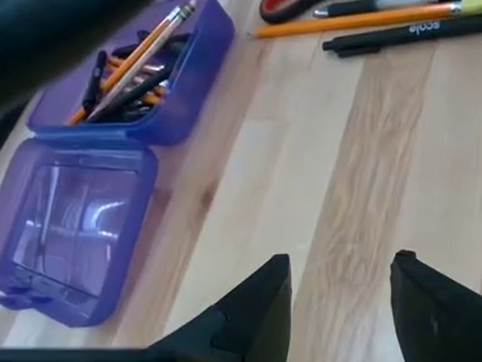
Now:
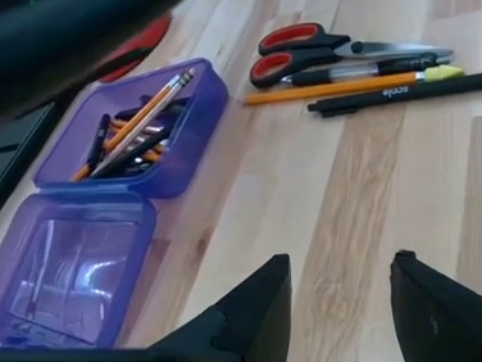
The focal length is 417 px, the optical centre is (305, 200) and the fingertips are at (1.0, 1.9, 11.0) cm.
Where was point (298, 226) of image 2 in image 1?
[310, 182]
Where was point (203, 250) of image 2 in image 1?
[208, 204]
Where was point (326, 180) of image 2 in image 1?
[342, 129]
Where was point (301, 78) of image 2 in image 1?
[318, 12]
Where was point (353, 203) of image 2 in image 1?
[371, 157]
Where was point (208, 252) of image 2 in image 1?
[213, 206]
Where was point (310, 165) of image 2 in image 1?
[325, 111]
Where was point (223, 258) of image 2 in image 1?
[230, 214]
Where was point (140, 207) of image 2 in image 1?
[140, 155]
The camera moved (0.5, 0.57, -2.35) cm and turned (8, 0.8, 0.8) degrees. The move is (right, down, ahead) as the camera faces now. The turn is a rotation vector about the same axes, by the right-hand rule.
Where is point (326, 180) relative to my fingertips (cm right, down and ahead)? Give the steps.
Match in image 1: (342, 129)
Lens distortion: small
With the camera's turn undone = (342, 129) rotated by (-8, -0.8, -0.8) degrees = (335, 187)
Shift in x = 335 - 326 = 9 px, too small to triangulate
Depth: about 28.5 cm
Right of the camera = (x - centre x) * depth / focal length = (326 - 305) * 28.5 / 417 = 1.4 cm
Down from the camera = (y - centre y) * depth / focal length = (180 - 200) * 28.5 / 417 = -1.4 cm
From the fingertips = (right, down, depth) - fingertips = (1.4, -1.4, 28.5) - (1.0, 1.9, 11.0) = (0.4, -3.3, 17.5) cm
Between the fingers? no
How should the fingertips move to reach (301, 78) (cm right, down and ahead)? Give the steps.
Match in image 1: (318, 12)
Lens distortion: small
With the camera's turn undone = (318, 12) rotated by (-8, -0.8, -0.8) degrees = (310, 78)
Shift in x = 310 - 301 = 9 px, too small to triangulate
Depth: about 34.9 cm
Right of the camera = (x - centre x) * depth / focal length = (301 - 305) * 34.9 / 417 = -0.3 cm
Down from the camera = (y - centre y) * depth / focal length = (78 - 200) * 34.9 / 417 = -10.2 cm
From the fingertips = (right, down, depth) - fingertips = (-0.3, -10.2, 34.9) - (1.0, 1.9, 11.0) = (-1.3, -12.1, 23.9) cm
Between the fingers? no
